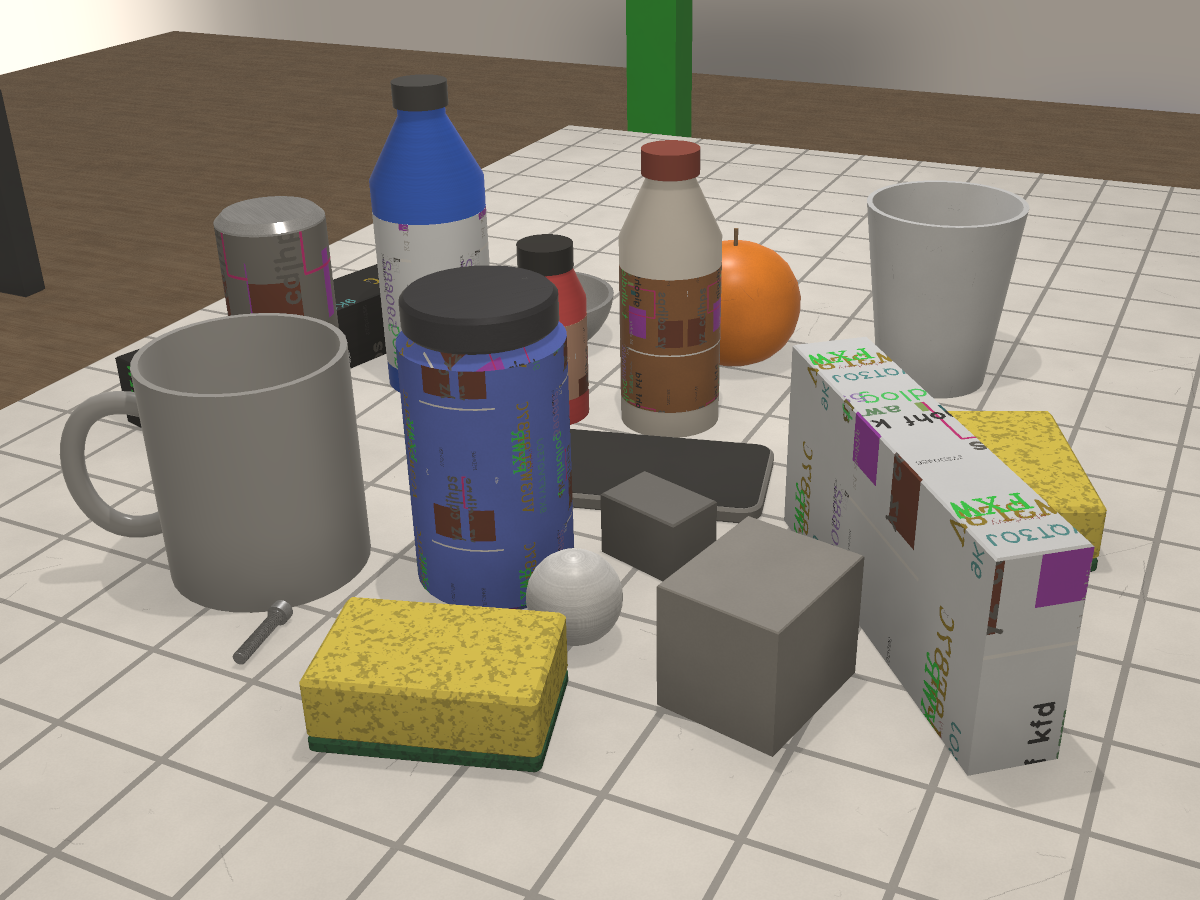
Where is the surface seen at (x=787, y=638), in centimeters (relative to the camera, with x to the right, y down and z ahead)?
(6.6, 6.6, 47.5)

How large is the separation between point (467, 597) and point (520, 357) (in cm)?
11.1

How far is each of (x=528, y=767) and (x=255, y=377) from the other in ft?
0.803

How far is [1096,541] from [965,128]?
4208 mm

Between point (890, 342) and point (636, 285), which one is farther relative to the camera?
point (890, 342)

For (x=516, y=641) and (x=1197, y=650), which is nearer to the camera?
(x=516, y=641)

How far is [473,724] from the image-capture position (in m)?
0.482

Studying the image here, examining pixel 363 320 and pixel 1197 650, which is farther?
pixel 363 320

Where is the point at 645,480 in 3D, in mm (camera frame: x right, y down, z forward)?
(21, 14, 616)

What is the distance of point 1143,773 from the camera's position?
0.482 meters

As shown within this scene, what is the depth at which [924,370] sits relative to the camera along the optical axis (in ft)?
2.467

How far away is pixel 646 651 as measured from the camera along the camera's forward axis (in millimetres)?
553

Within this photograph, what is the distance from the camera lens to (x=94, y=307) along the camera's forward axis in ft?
10.528

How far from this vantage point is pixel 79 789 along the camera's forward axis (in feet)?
1.594

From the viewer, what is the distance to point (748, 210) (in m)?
1.075

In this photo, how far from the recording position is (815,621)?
1.610ft

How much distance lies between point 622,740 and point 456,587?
0.355ft
